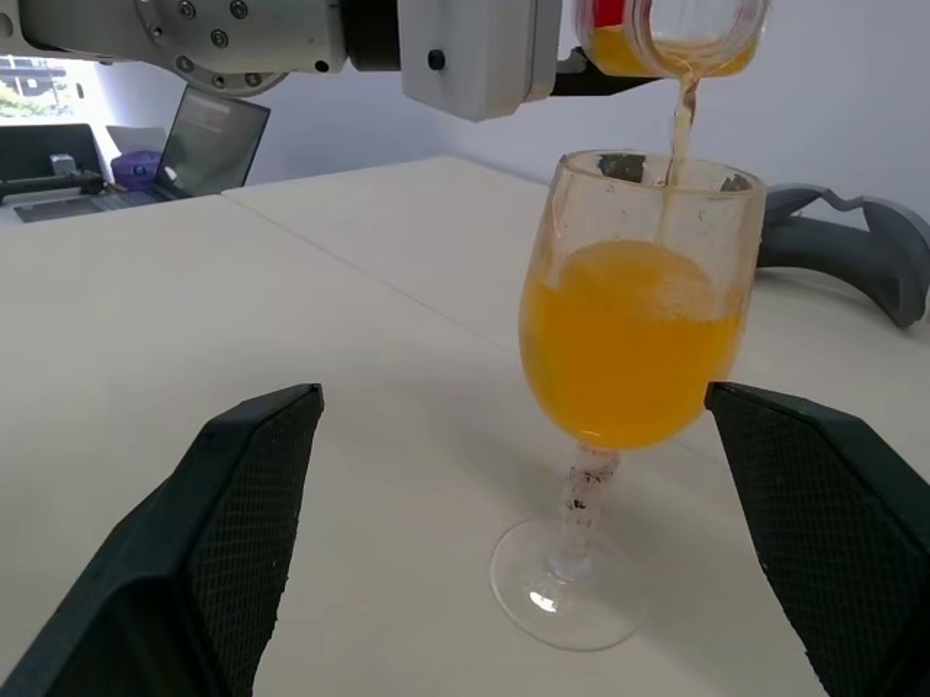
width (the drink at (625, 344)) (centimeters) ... 6.2
